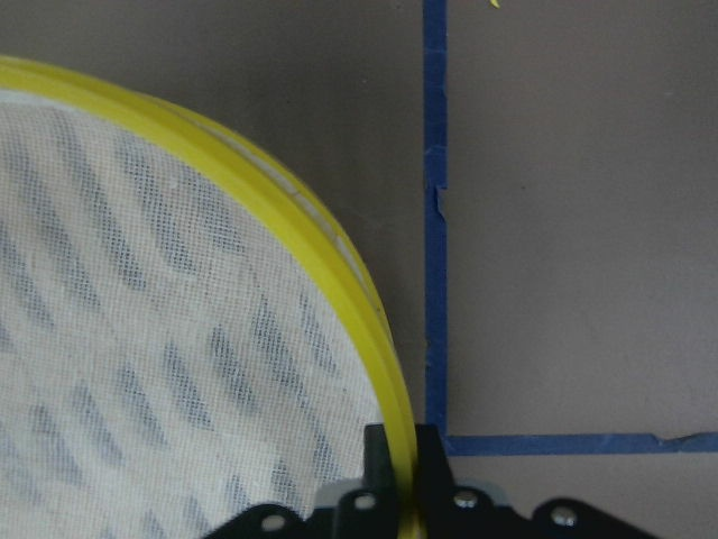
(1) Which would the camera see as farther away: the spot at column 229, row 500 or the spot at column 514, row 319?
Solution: the spot at column 514, row 319
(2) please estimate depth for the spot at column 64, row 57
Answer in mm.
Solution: 222 mm
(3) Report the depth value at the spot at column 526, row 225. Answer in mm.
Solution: 232 mm
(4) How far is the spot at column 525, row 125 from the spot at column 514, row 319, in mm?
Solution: 87 mm
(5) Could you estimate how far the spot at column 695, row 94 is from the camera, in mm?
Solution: 225 mm
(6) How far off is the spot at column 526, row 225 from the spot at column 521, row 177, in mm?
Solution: 21 mm
